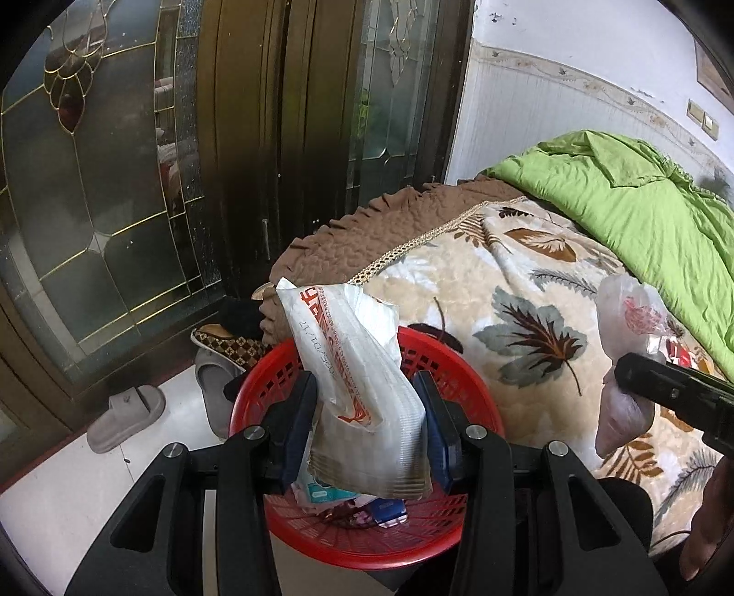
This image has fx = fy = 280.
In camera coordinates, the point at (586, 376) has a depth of 23.1 centimetres.
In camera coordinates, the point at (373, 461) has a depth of 8.9 centimetres.
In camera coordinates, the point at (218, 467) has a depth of 5.9 centimetres.
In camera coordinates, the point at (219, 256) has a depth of 61.7 centimetres.
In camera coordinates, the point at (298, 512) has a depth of 19.4 centimetres.
